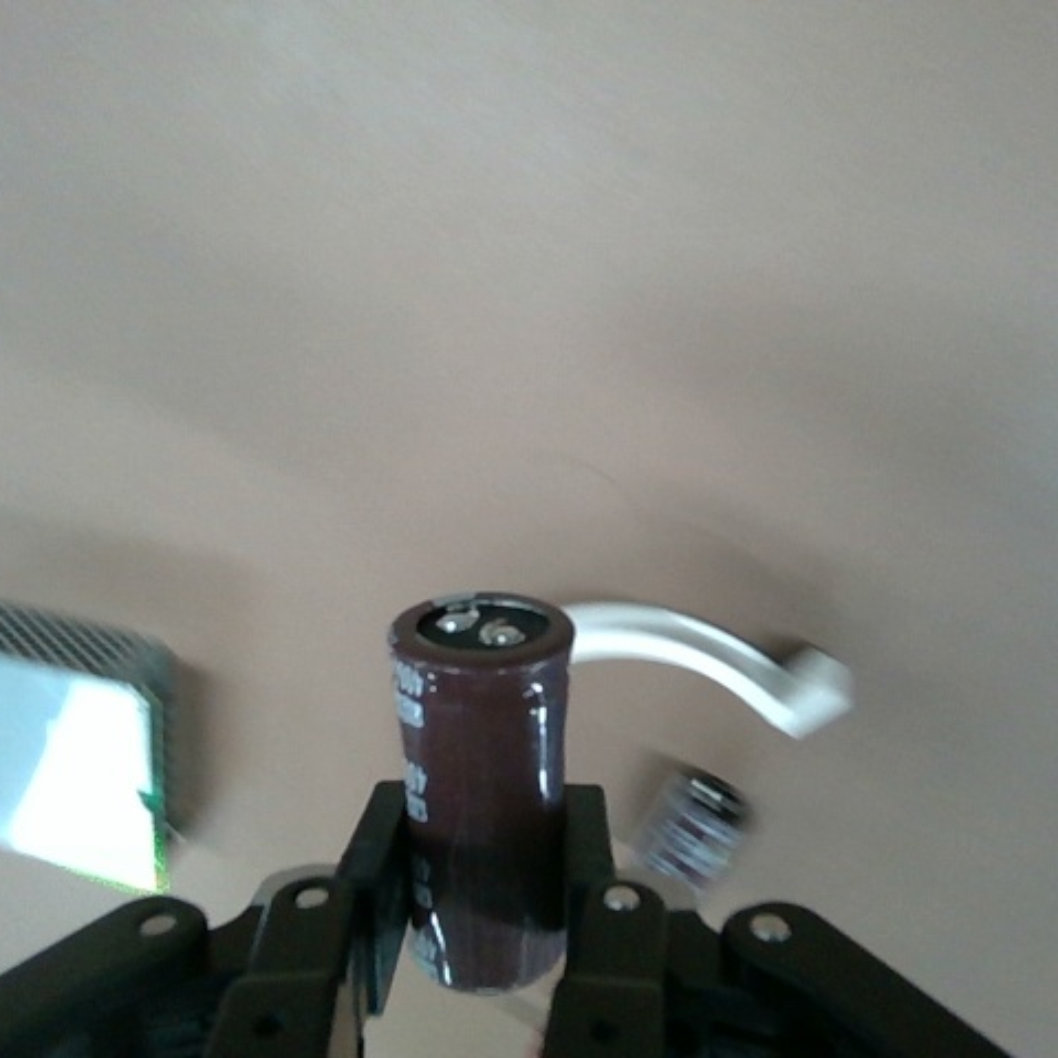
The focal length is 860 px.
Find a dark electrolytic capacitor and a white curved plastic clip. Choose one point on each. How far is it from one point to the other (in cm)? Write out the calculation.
Dark electrolytic capacitor: pixel (481, 660), depth ~ 12.7 cm
White curved plastic clip: pixel (801, 695), depth ~ 30.6 cm
Gap across the image ~ 10.9 cm
Depth gap = 30.6 - 12.7 = 17.9 cm
Total distance = sqrt(gap across the image**2 + depth gap**2) = sqrt(10.9**2 + 17.9**2) = 21.0 cm
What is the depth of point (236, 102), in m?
0.29
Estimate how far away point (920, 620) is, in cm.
30.8
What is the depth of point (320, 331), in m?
0.31
